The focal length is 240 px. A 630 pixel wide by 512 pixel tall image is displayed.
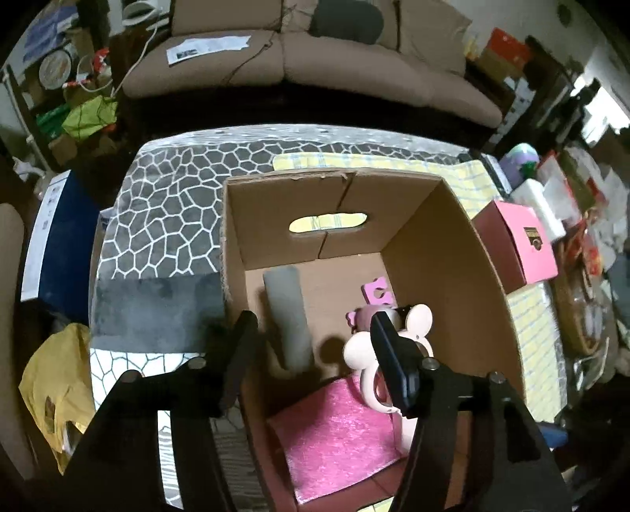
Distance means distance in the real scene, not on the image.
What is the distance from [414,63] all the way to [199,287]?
138.0 cm

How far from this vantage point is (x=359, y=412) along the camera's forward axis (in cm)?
19.7

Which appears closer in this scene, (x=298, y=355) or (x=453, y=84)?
(x=298, y=355)

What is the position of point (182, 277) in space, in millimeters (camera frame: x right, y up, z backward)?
(-157, -29, -260)

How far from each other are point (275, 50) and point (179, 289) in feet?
2.903

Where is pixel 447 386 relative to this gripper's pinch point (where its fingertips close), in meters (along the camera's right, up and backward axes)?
(0.044, -0.009, 0.069)

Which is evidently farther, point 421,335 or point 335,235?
point 335,235

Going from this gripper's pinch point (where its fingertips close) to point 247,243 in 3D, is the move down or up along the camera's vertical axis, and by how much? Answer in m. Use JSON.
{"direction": "up", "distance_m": 0.044}

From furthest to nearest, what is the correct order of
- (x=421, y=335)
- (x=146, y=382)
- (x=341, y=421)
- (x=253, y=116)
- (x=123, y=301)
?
(x=253, y=116) → (x=123, y=301) → (x=421, y=335) → (x=341, y=421) → (x=146, y=382)

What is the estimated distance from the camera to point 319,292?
27.9cm

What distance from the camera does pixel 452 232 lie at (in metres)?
0.193

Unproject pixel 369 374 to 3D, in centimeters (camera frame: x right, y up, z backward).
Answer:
(4.8, -10.3, -18.3)

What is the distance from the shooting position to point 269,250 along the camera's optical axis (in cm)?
24.4

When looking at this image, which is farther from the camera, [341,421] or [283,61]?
[283,61]

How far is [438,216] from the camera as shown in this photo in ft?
0.674

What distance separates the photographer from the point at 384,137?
0.454 m

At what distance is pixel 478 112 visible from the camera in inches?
34.63

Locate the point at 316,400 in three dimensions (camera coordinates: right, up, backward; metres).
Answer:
(0.003, -0.133, -0.191)

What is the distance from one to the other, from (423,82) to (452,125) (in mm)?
314

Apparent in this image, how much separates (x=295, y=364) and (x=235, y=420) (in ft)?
0.307

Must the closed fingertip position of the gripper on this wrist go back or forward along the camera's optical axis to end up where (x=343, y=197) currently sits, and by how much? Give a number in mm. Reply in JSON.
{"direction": "forward", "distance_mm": 61}

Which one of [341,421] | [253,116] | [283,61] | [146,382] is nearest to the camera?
[146,382]

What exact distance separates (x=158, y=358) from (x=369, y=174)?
0.281 metres

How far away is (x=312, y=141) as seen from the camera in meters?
0.404

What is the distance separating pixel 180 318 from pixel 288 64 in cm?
84.3

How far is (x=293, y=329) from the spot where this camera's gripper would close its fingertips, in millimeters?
127

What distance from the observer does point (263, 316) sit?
0.841ft
